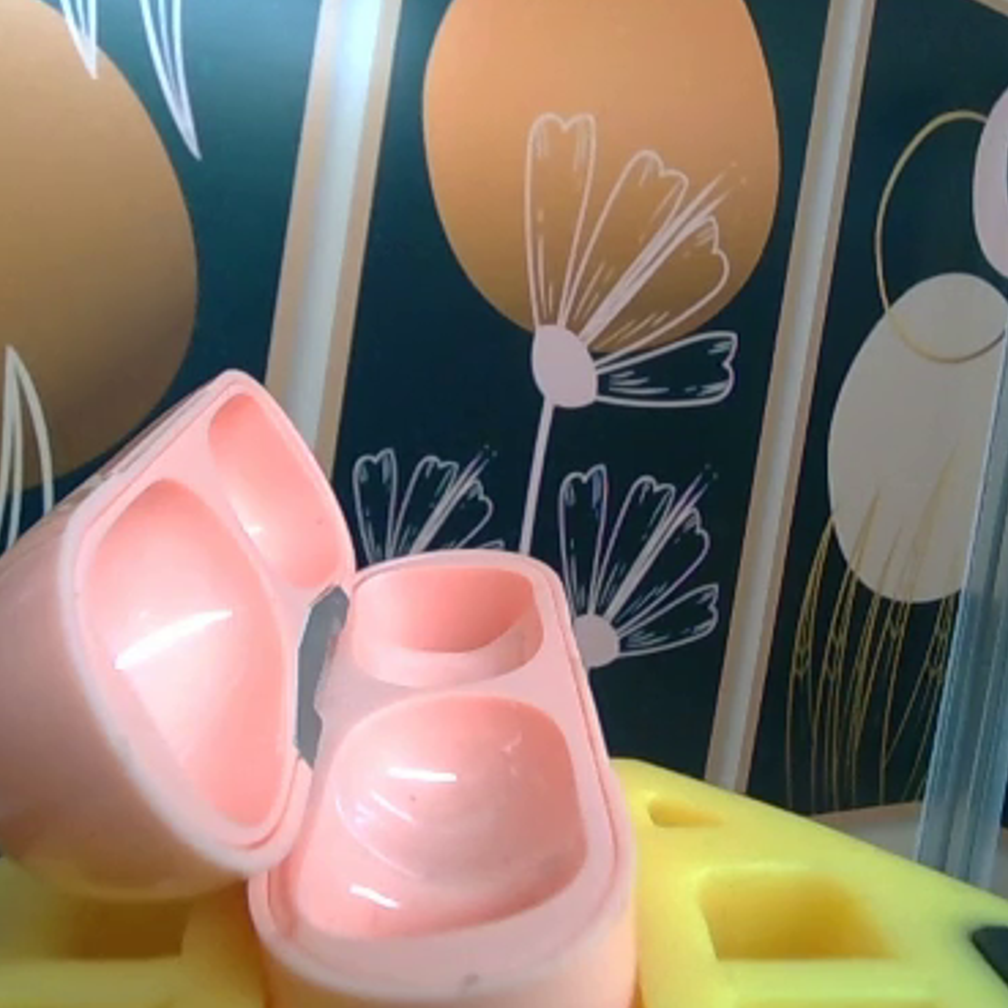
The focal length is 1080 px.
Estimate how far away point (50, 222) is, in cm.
47.6
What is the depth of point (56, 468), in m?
0.490
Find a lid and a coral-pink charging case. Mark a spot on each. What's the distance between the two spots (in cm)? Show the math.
Lid: pixel (64, 673), depth: about 5.5 cm
Coral-pink charging case: pixel (441, 870), depth: about 6.6 cm
Gap in the image plane: about 2.4 cm
Depth gap = 6.6 - 5.5 = 1.1 cm
Total distance = sqrt(gap in the image plane^2 + depth gap^2) = sqrt(2.4^2 + 1.1^2) = 2.6 cm
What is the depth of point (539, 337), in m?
0.618
